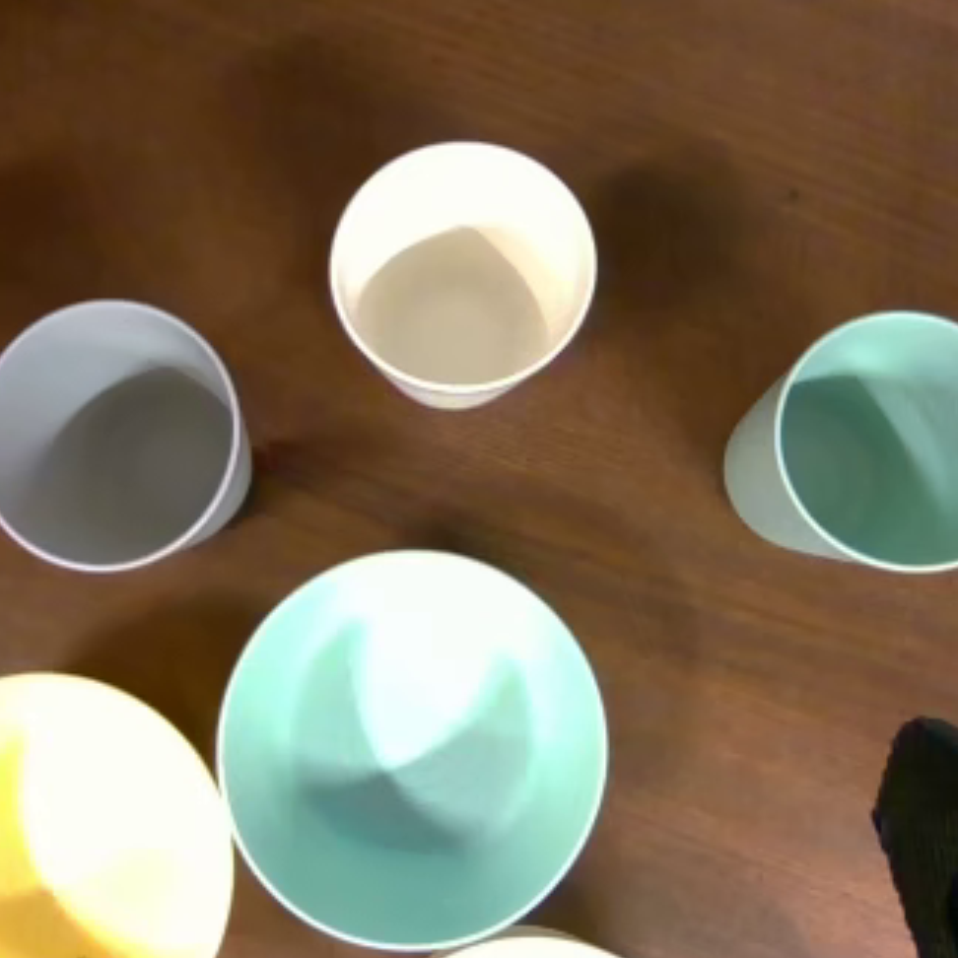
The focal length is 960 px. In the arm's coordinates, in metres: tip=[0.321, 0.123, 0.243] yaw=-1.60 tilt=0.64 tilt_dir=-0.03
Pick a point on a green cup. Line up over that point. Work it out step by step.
Green cup: pixel (882, 468)
Where the gripper would land: (428, 659)
Gap right in the image ~ 0.164 m
Gap up in the image ~ 0.069 m
Image right, in the arm's axes = (cos(yaw), sin(yaw)) = (cos(-1.60), sin(-1.60)) = (-0.029, -1.000)
Image up, in the arm's axes = (-sin(yaw), cos(yaw)) = (1.000, -0.029)
Move = gap right * image right + gap up * image up = 0.164 * (-0.029, -1.000) + 0.069 * (1.000, -0.029) = (0.064, -0.166) m
New position = tip + move = (0.321, 0.123) + (0.064, -0.166) = (0.385, -0.043) m
Distance to move = sqrt(0.064**2 + (-0.166)**2) = 0.178 m
Lined up to begin with (within 0.02 m)? 0.178 >= 0.02, so no
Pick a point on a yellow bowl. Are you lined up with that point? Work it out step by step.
Yellow bowl: pixel (99, 888)
Where the gripper would land: (428, 659)
Gap right in the image ~ -0.113 m
Gap up in the image ~ -0.079 m
Image right, in the arm's axes = (cos(yaw), sin(yaw)) = (cos(-1.60), sin(-1.60)) = (-0.029, -1.000)
Image up, in the arm's axes = (-sin(yaw), cos(yaw)) = (1.000, -0.029)
Move = gap right * image right + gap up * image up = -0.113 * (-0.029, -1.000) + (-0.079) * (1.000, -0.029) = (-0.076, 0.115) m
New position = tip + move = (0.321, 0.123) + (-0.076, 0.115) = (0.245, 0.238) m
Distance to move = sqrt((-0.076)**2 + 0.115**2) = 0.138 m
Lined up (within 0.02 m)? 0.138 >= 0.02, so no
